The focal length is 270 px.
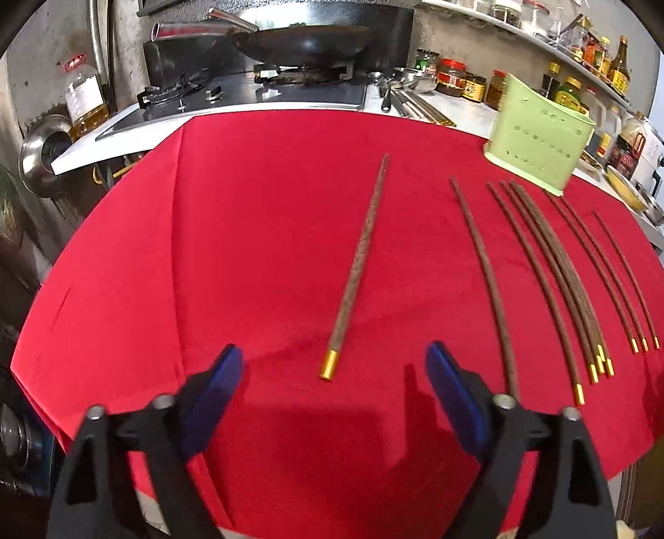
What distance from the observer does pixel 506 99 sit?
0.240 m

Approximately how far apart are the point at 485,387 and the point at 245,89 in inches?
26.43

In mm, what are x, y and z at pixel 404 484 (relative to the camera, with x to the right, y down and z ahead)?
(36, 105, 95)

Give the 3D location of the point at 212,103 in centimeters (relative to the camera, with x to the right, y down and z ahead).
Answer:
(-24.7, -34.6, 43.4)

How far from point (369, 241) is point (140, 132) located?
0.586 metres

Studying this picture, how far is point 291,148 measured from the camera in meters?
0.287

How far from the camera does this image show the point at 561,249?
0.646ft

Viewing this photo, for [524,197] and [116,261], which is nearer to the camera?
[116,261]

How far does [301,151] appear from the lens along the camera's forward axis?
28.2 centimetres

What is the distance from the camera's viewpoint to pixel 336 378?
132 mm

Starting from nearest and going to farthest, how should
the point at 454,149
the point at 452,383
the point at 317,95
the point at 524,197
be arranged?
the point at 452,383, the point at 524,197, the point at 454,149, the point at 317,95

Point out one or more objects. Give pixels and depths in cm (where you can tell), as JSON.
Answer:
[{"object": "light green perforated utensil holder", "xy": [537, 143], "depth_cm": 24.8}, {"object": "black wok", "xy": [304, 43]}, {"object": "others", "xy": [555, 273], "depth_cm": 18.0}, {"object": "red cloth", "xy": [269, 203], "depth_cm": 22.0}]

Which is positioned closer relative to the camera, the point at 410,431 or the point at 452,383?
the point at 452,383

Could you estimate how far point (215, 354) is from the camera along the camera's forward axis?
0.448 feet

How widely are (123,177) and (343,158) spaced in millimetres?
297

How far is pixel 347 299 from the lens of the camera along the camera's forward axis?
0.158 metres

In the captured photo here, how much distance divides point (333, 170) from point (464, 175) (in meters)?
0.153

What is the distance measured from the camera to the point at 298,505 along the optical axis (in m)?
0.088
